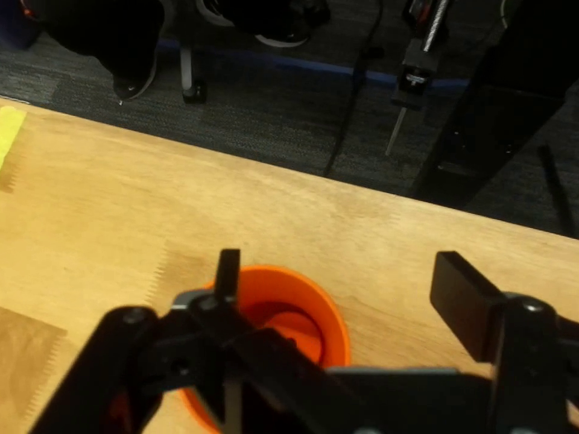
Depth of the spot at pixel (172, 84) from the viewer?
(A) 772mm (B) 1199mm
(B) 1199mm
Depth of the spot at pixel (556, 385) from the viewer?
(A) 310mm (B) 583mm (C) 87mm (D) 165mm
(C) 87mm
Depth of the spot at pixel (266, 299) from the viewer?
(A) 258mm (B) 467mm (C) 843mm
(A) 258mm
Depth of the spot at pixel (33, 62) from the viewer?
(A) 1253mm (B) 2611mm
(A) 1253mm
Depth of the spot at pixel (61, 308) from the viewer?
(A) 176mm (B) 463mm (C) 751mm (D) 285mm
(D) 285mm
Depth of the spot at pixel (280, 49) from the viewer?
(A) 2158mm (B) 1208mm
(B) 1208mm
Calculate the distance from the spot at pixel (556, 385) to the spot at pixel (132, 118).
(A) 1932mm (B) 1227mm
(B) 1227mm
